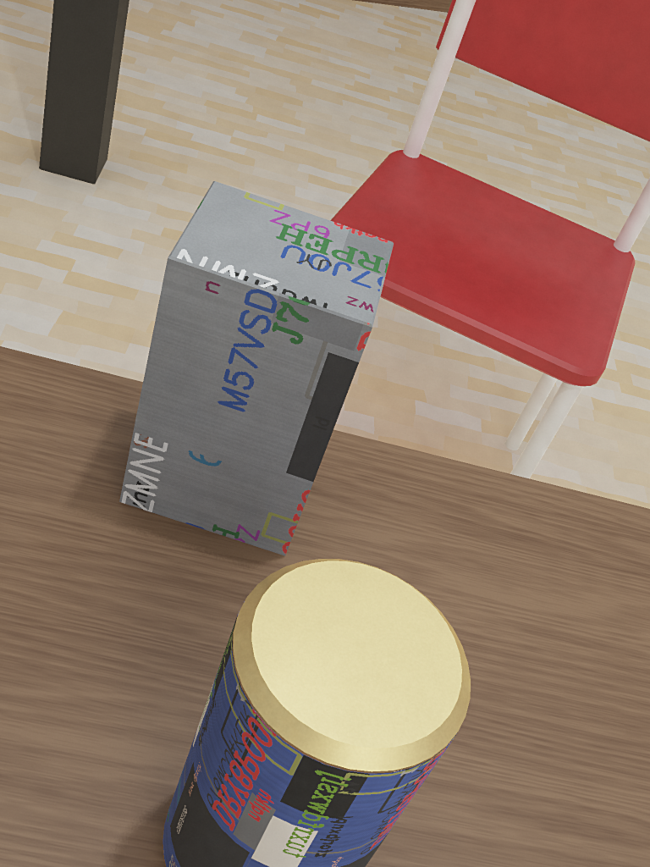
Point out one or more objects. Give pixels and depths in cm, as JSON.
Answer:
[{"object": "box", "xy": [250, 364], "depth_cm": 37.5}]

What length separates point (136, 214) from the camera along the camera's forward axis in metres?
2.144

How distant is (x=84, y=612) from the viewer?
1.284ft

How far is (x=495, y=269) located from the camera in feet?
4.765

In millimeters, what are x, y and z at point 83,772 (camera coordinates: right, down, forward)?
(-84, 118, 345)

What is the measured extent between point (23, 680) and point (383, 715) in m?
0.171

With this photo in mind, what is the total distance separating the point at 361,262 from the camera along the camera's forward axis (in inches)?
15.10

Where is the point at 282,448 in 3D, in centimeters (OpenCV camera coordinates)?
(-1.7, 0.6, 39.9)

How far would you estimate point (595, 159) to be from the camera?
3.055 meters

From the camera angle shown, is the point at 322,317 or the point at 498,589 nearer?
the point at 322,317

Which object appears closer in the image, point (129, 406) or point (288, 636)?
point (288, 636)

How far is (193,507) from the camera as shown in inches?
16.95

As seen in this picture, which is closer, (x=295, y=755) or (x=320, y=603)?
(x=295, y=755)

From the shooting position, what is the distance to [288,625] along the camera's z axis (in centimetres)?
26.1

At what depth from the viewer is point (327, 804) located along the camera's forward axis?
252 mm

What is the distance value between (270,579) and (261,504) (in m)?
0.149

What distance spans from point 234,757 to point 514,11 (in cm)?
143.8

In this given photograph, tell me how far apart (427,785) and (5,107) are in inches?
89.67
